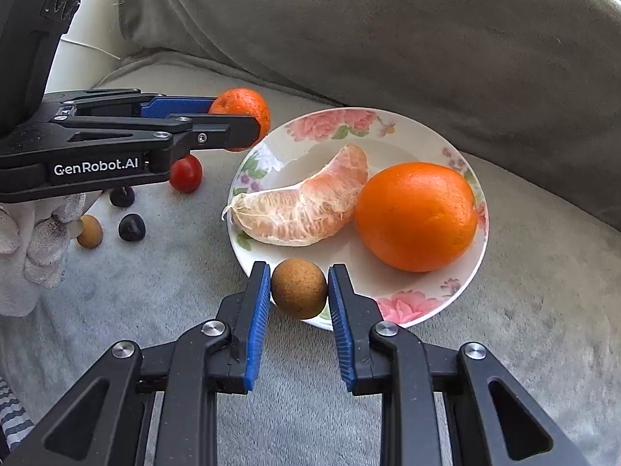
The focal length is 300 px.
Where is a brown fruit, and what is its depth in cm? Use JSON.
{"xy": [300, 289], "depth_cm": 11.1}
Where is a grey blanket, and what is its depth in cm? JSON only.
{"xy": [442, 25], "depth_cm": 17.4}
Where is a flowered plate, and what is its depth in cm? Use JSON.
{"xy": [300, 147], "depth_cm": 23.5}
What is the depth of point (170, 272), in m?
0.201
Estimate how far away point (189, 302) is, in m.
0.186
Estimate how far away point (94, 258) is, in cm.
20.7
